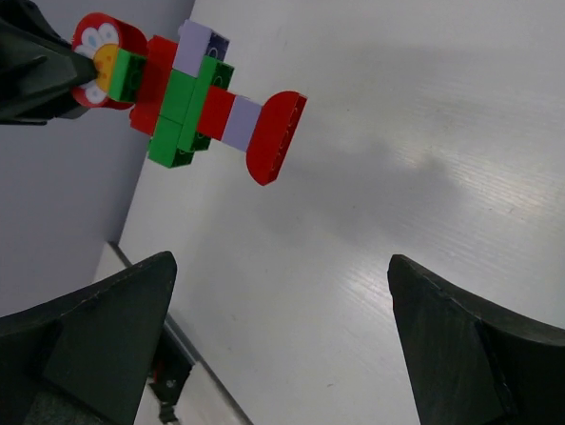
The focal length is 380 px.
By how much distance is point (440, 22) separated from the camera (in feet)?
1.09

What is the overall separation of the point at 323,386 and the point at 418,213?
0.635ft

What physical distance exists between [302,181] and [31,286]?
63.9 cm

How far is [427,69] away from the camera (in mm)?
336

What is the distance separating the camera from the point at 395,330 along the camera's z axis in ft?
1.06

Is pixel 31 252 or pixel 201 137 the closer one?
pixel 201 137

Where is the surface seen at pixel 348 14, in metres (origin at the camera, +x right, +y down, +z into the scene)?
(0.074, -0.221, 0.414)

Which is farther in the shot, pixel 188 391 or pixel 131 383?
pixel 188 391

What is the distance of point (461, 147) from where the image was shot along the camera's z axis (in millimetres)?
305

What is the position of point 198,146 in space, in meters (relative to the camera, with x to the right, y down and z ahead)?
(-0.058, -0.046, 0.260)

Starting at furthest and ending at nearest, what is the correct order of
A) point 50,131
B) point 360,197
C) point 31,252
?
point 31,252 > point 50,131 > point 360,197

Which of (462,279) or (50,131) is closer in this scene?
(462,279)

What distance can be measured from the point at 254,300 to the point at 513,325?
0.40m

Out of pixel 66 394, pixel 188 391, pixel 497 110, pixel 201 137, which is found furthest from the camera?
pixel 188 391

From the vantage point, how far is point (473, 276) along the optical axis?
28.4 centimetres

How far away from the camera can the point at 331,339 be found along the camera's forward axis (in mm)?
369

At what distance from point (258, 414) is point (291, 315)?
4.88 inches

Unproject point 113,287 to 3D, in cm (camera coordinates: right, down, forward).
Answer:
(-4.7, 2.1, 10.4)

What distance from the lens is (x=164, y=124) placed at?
0.25m

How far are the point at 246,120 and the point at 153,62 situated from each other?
0.240 ft

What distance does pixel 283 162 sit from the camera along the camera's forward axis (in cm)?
45.3

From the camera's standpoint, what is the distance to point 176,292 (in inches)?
23.05

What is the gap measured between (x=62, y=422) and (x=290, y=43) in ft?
1.57
